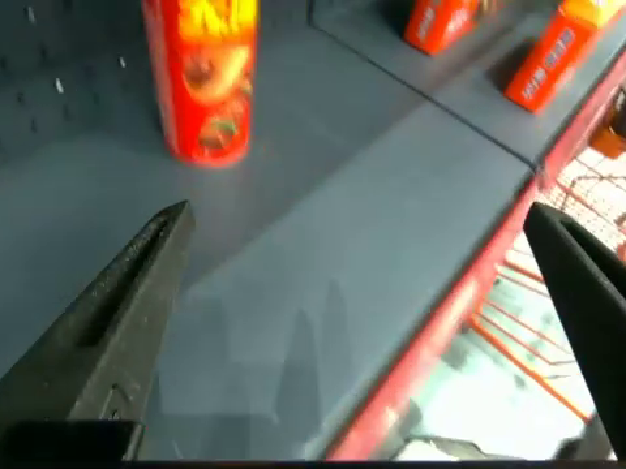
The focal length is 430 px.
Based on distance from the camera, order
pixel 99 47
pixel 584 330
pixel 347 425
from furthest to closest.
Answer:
pixel 99 47
pixel 347 425
pixel 584 330

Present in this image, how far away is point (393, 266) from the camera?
0.307 meters

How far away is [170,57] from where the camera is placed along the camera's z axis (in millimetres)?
256

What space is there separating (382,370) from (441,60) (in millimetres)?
353

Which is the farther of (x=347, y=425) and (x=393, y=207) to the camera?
(x=393, y=207)

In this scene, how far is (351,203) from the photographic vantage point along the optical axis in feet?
1.087

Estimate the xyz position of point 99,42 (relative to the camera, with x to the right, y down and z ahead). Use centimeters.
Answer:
(-15.0, -13.6, 30.7)

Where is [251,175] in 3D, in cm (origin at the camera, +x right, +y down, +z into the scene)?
(-4.6, -4.5, 32.9)

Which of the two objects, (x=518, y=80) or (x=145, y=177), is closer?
(x=145, y=177)

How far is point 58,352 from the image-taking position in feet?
0.247

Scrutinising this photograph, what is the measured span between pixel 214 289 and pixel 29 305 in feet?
0.339

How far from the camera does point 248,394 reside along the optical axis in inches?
9.52

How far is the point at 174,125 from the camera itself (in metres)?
0.299

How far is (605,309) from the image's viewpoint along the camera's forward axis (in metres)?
0.087

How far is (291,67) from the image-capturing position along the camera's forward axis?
1.340ft

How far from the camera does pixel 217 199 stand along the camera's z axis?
31.1 centimetres

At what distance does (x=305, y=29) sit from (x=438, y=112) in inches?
6.45

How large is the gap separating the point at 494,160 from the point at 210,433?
0.326 m

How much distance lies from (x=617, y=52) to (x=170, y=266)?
65.6cm

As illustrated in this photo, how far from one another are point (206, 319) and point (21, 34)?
8.16 inches

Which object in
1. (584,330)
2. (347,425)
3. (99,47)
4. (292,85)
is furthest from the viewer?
(292,85)

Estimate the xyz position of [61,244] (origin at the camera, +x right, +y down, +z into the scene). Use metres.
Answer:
(-0.156, 0.006, 0.272)
